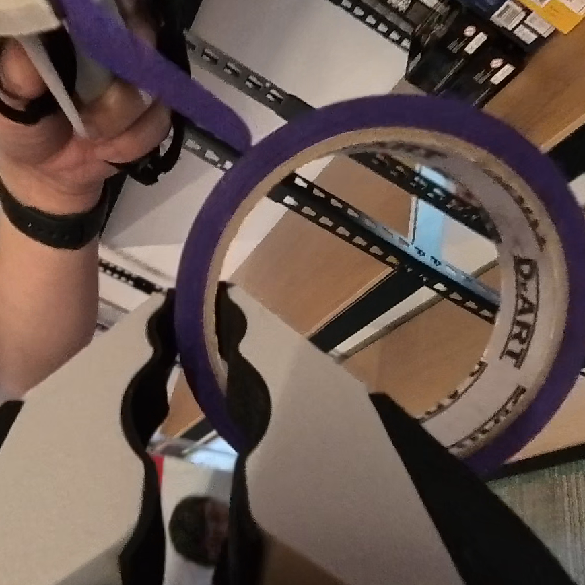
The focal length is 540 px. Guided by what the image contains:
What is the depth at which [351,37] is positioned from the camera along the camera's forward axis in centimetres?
125.0

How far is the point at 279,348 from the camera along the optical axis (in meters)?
0.108

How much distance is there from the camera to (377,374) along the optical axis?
1.898 metres

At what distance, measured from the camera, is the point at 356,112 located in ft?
0.404

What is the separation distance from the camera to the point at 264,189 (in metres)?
0.121

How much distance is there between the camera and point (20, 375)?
37.4 cm

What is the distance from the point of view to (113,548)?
0.208ft

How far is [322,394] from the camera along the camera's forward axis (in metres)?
0.097
